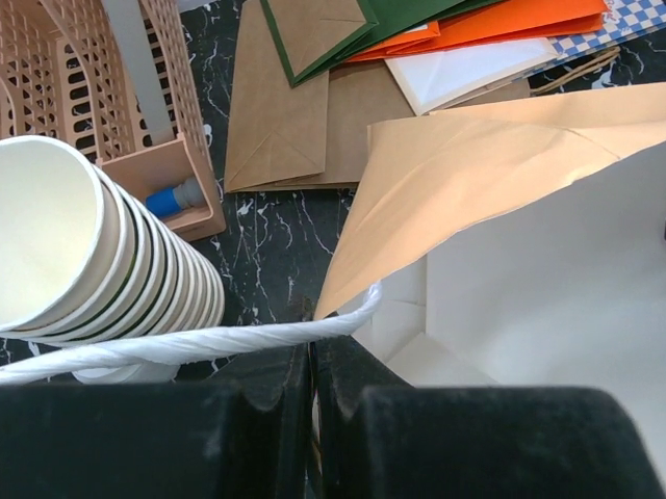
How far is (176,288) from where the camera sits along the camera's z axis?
259 mm

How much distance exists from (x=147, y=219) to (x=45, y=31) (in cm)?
46.9

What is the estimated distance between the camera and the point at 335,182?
44.0 centimetres

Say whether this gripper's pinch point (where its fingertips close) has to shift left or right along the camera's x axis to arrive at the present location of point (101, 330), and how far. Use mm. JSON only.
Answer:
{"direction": "left", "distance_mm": 107}

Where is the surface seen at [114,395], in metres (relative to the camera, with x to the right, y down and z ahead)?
(-0.017, 0.011, 0.034)

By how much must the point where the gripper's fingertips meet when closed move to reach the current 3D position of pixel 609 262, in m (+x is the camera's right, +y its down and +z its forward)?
(0.142, -0.013, 0.073)

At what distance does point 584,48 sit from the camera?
448mm

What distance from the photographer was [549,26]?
44.7 cm

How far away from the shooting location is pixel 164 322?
0.257m

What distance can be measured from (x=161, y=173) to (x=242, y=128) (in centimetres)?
9.9

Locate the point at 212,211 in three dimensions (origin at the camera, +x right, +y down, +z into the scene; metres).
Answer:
(-0.117, -0.037, 0.436)

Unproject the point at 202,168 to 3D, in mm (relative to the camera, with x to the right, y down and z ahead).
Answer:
(-131, -81, 446)

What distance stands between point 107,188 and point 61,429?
0.199 meters

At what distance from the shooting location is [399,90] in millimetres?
459

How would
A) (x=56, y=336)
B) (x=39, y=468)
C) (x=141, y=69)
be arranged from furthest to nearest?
(x=141, y=69) > (x=56, y=336) > (x=39, y=468)

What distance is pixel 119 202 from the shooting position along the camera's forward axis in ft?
0.667

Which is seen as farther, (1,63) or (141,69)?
(1,63)

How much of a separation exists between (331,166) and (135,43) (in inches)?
7.94

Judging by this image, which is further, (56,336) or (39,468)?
(56,336)

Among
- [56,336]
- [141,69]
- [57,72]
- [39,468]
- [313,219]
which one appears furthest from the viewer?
[57,72]

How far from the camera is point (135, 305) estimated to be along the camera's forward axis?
22.3 cm

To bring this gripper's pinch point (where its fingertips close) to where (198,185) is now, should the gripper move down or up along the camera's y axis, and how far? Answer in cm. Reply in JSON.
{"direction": "up", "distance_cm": 8.4}

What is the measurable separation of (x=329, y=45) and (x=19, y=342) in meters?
0.445

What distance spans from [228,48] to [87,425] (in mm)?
579

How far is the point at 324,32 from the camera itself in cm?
45.9

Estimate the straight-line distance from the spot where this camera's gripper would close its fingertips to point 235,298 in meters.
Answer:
0.319

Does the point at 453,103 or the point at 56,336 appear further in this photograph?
the point at 453,103
